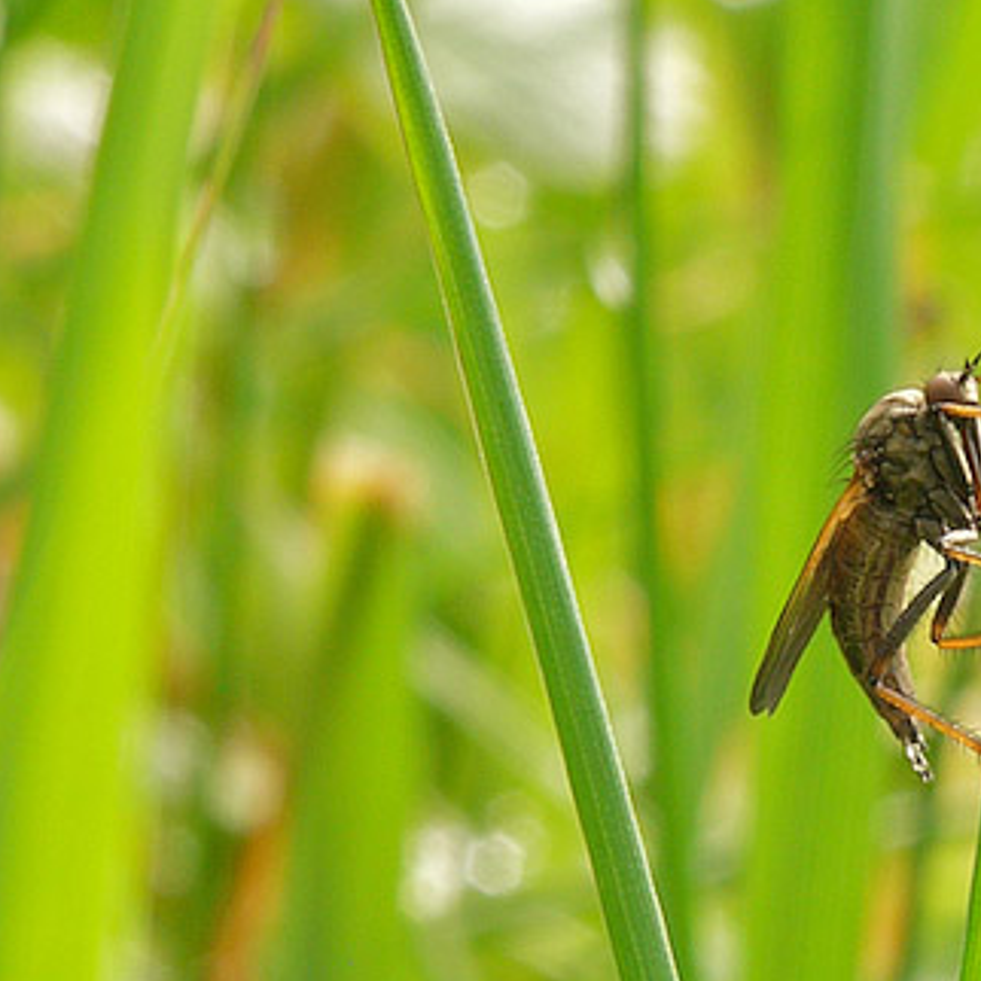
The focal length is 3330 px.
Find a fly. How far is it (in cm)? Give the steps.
Pixel: (885, 543)
Opposite edges: (903, 750), (964, 367)
Apparent span = sqrt((964 - 903)^2 + (750 - 367)^2) = 388 px
Real span: about 1.5 cm
Depth = focal length * real span / apparent span = 3330 * 1.5 / 388 = 12.9 cm
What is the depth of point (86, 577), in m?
0.08
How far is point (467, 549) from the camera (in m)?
0.19
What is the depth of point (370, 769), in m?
0.15
